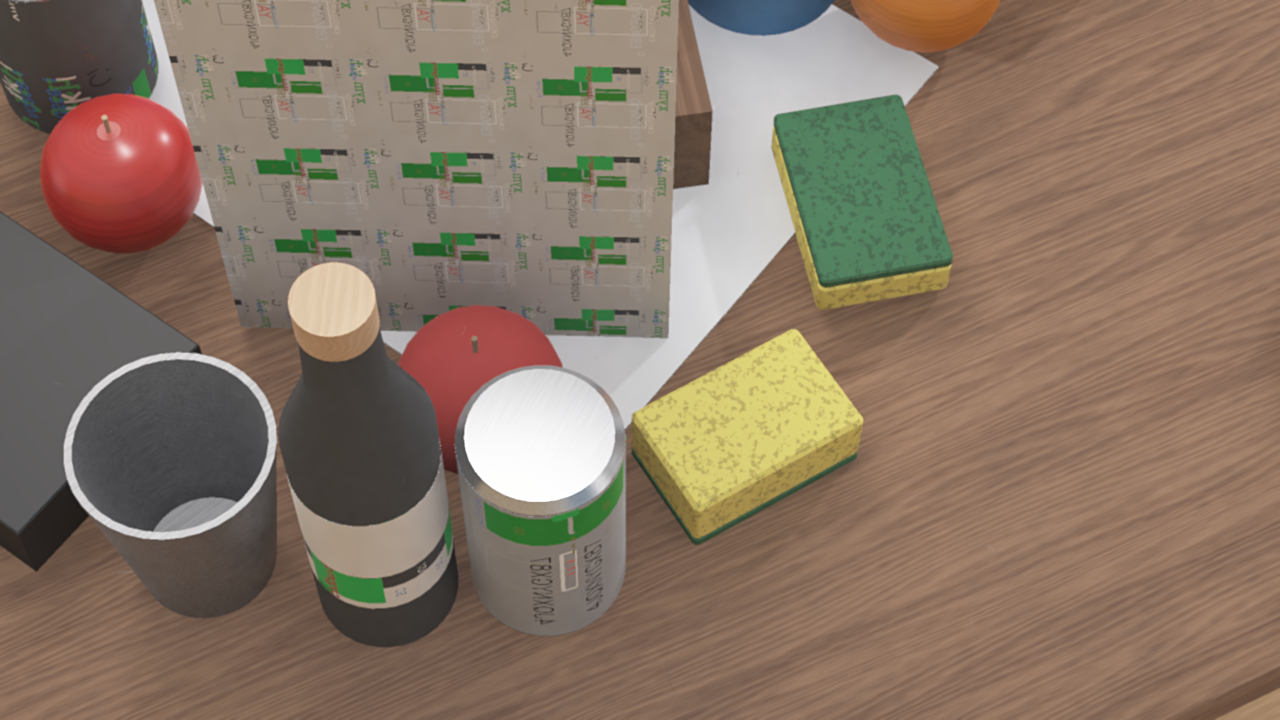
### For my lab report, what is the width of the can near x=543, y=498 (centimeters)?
6.4

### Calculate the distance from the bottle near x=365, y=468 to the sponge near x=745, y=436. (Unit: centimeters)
20.2

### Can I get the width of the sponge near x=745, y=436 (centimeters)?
6.3

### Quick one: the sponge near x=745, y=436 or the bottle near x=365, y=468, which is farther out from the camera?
sponge

